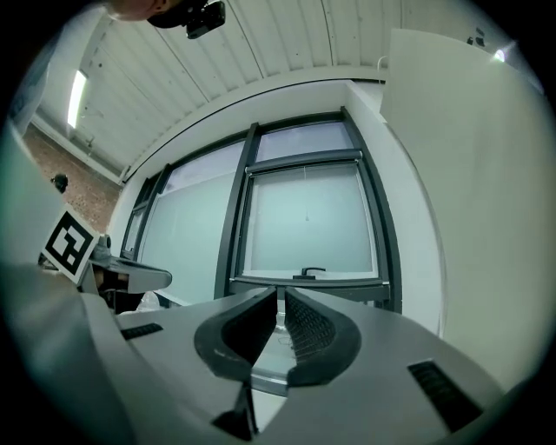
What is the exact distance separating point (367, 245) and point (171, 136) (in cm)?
249.8

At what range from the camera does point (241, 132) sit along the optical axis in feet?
4.391

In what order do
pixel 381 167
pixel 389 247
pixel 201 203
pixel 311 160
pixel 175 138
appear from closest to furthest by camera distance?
pixel 389 247 → pixel 381 167 → pixel 311 160 → pixel 201 203 → pixel 175 138

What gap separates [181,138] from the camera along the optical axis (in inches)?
53.34

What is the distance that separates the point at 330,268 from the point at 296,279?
19.4cm

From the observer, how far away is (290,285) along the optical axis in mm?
617

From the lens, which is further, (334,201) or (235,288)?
(334,201)

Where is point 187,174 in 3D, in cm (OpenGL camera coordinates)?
(-120.2, 62.5, -145.4)

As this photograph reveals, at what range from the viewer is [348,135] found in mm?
993

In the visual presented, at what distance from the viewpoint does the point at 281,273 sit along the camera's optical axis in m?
0.719

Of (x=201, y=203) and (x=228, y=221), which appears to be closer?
(x=228, y=221)

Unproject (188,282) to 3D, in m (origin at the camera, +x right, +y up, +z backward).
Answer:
(-0.714, -0.469, -0.855)

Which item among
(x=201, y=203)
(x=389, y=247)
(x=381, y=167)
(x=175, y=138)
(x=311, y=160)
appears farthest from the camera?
(x=175, y=138)

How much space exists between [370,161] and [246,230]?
3.065ft

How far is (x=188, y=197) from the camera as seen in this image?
4.015ft

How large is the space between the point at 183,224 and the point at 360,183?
1.504 metres

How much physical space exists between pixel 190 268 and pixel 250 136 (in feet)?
4.230

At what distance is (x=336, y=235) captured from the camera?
712mm

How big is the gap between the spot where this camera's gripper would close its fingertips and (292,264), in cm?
64.9

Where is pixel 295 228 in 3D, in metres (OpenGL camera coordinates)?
(0.101, -0.037, -0.797)

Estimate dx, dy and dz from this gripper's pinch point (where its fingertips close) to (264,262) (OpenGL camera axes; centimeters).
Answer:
(-8.2, -19.3, -66.3)

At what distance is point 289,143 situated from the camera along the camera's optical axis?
1.155m

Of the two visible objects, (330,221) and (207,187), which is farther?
(207,187)

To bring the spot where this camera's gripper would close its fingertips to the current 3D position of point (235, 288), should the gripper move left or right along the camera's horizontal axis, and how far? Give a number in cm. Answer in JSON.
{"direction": "left", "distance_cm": 24.2}

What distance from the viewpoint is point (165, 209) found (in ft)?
4.343

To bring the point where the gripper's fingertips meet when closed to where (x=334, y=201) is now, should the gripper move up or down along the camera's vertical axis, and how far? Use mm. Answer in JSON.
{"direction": "up", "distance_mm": 186}

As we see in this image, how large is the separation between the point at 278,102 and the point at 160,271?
1.563 metres
